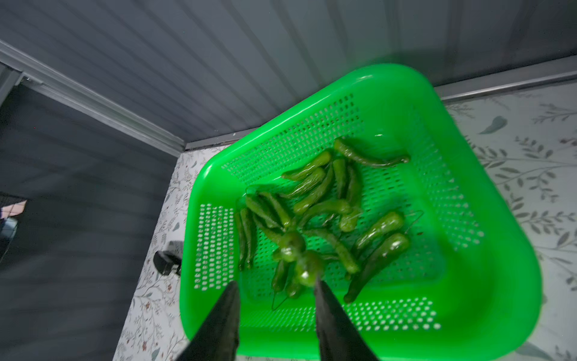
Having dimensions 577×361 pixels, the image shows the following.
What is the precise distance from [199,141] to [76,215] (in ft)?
1.11

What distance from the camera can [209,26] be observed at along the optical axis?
295mm

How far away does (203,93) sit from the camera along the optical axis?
44.0 centimetres

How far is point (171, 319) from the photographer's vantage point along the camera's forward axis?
17.08 inches

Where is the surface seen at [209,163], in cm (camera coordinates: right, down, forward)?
(-12.9, -2.3, 37.2)

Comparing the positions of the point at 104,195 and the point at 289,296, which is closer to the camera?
the point at 289,296

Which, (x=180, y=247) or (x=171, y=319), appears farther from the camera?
(x=180, y=247)

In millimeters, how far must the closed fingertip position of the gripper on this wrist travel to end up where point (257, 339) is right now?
168

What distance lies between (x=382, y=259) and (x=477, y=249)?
93 mm

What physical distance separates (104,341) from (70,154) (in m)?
0.45

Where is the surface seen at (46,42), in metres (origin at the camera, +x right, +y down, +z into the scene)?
(-0.431, -0.233, 0.374)

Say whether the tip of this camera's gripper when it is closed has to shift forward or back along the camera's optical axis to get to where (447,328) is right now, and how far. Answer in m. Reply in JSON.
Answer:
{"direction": "forward", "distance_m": 0.054}

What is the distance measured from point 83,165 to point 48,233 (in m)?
0.16

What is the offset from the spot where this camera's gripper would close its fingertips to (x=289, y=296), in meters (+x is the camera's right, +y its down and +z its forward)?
(0.014, 0.108, 0.191)

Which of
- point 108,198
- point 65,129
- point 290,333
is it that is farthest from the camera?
point 108,198

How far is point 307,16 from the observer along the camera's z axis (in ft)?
0.84

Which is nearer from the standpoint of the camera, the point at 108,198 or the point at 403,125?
the point at 403,125

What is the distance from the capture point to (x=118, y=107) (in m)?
0.54

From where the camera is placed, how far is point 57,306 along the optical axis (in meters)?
0.46

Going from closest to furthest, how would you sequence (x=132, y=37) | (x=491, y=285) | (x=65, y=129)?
(x=491, y=285)
(x=132, y=37)
(x=65, y=129)

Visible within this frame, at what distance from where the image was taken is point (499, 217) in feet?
0.47

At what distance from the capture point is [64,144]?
475 millimetres

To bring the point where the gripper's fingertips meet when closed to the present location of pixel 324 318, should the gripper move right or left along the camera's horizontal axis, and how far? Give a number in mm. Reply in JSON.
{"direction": "right", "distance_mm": 17}

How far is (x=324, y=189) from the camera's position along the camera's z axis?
308 mm

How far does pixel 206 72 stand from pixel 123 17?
0.13 m

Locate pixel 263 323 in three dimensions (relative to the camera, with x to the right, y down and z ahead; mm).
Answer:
(-20, 168, 248)

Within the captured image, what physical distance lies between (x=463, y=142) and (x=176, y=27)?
1.253ft
